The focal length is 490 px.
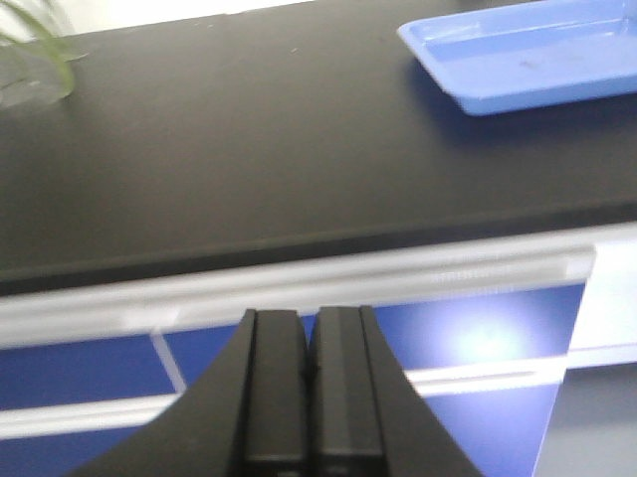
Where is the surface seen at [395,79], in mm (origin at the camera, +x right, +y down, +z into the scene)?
(99, -159, 563)

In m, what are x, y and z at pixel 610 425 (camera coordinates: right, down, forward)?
(0.679, 0.472, 1.106)

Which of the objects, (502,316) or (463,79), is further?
(463,79)

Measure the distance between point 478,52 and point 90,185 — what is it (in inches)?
18.17

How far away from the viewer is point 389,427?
74 mm

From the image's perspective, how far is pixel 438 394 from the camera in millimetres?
505

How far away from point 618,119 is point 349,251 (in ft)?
0.88

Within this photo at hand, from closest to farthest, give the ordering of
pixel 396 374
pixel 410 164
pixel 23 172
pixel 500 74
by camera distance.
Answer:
pixel 396 374, pixel 410 164, pixel 23 172, pixel 500 74

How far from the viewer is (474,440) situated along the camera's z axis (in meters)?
0.57

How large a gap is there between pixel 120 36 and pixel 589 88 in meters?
0.76

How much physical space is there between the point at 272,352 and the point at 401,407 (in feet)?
0.10

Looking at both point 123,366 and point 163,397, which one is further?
point 163,397

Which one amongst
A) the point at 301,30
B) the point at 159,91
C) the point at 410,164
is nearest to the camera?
the point at 410,164

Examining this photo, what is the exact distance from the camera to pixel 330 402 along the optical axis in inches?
3.22

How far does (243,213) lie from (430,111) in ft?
0.73

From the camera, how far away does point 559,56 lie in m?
0.55

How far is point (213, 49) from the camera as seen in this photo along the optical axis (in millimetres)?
748

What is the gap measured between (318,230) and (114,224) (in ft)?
0.56

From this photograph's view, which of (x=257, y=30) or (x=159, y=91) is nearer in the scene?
(x=159, y=91)

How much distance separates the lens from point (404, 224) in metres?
0.35

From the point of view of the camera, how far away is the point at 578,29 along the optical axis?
0.61 meters

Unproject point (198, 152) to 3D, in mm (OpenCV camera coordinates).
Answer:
(-108, -63, 477)

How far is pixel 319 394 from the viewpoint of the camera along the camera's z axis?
0.09 metres
